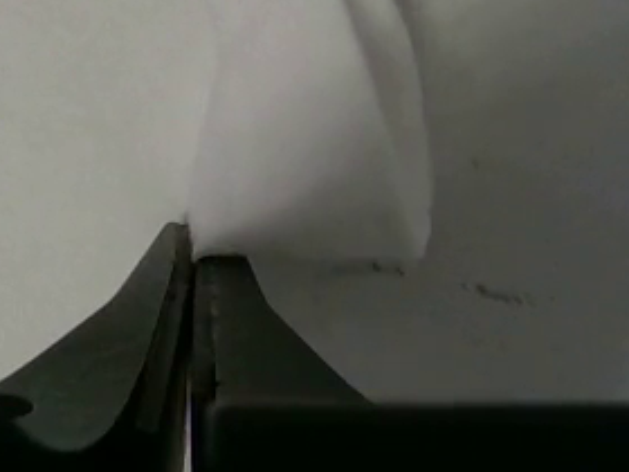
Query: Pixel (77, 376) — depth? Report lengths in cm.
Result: 8 centimeters
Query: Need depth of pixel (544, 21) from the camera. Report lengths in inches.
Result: 5 inches
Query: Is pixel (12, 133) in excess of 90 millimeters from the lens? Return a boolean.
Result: true
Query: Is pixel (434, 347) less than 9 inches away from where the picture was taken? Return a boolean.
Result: true
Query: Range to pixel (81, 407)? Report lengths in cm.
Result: 7 centimeters
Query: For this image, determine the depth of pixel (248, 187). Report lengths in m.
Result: 0.15 meters
